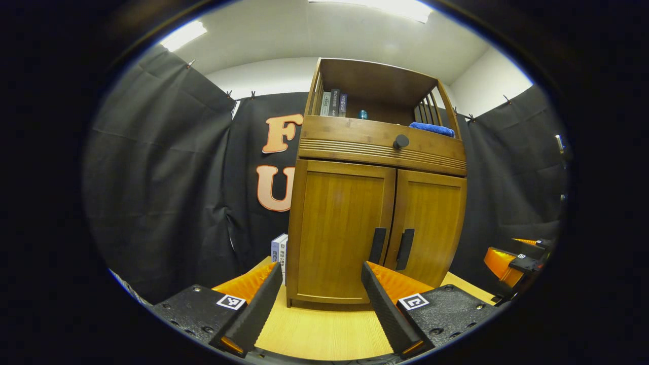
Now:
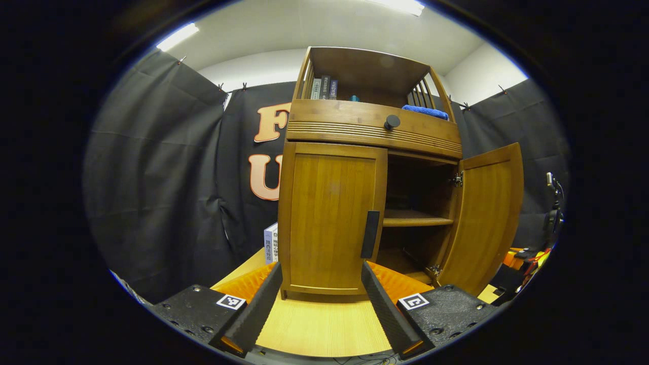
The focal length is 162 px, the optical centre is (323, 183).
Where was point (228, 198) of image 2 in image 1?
[235, 207]
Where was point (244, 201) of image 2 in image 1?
[250, 210]
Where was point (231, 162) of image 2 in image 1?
[239, 171]
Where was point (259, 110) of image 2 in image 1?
[268, 121]
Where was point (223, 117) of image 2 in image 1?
[232, 125]
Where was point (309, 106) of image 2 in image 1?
[320, 123]
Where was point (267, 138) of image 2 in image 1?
[275, 149]
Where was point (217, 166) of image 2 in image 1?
[225, 174]
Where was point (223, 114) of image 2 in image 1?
[231, 123]
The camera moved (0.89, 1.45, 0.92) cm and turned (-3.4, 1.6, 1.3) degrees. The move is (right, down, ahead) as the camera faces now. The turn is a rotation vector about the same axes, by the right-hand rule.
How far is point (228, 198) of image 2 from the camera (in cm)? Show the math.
Match in image 1: (235, 207)
Lens distortion: too large to triangulate
Depth ≈ 61.7 cm
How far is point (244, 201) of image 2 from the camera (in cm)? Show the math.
Match in image 1: (250, 210)
Lens distortion: too large to triangulate
Depth ≈ 62.2 cm
